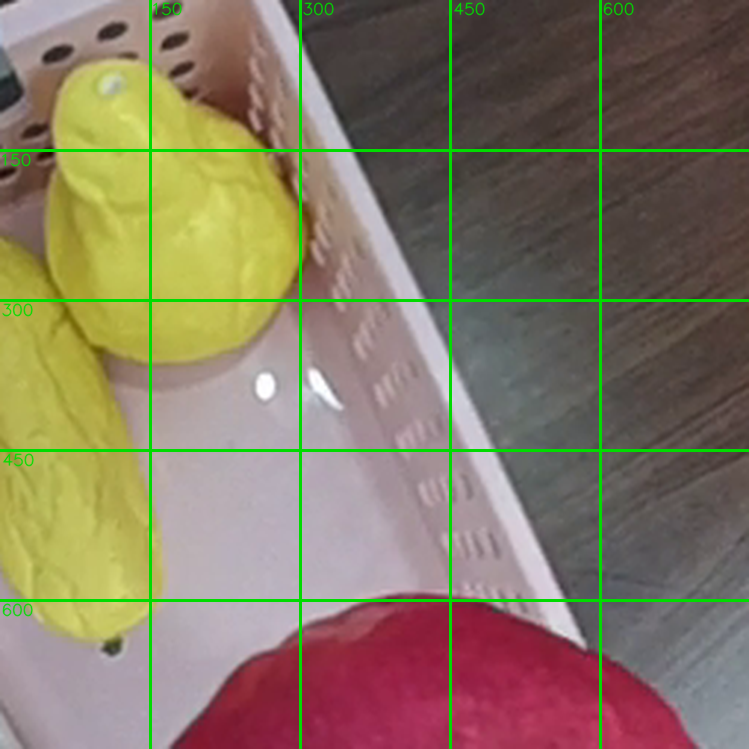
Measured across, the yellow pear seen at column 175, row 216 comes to 6.8 cm.
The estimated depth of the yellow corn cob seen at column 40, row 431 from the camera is 23.3 cm.
